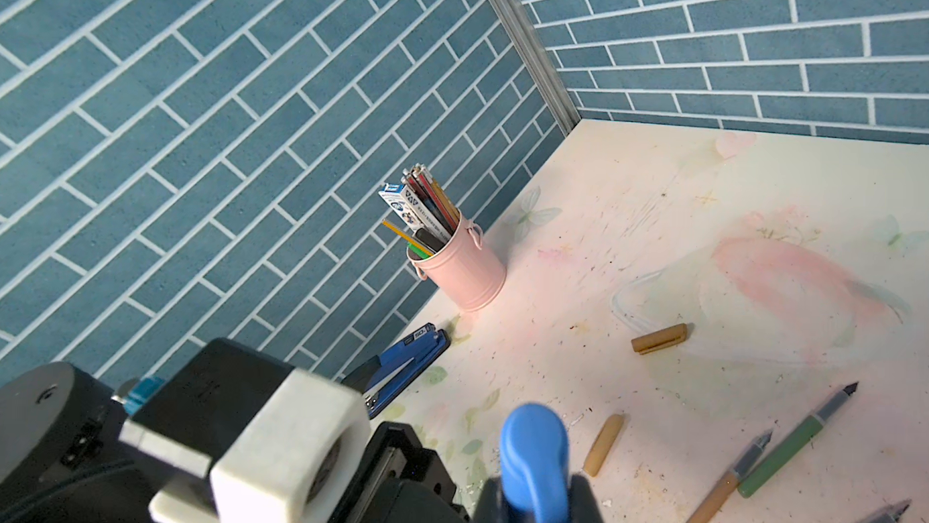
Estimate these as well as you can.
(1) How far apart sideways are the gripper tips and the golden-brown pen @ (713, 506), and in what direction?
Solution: Right by 14.3 centimeters.
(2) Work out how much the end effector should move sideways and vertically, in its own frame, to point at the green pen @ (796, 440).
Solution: Right by 20.8 centimeters; down by 20.1 centimeters.
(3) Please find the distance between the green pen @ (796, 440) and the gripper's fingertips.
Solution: 34.5 centimeters.
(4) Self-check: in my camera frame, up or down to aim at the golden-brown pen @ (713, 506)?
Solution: Down.
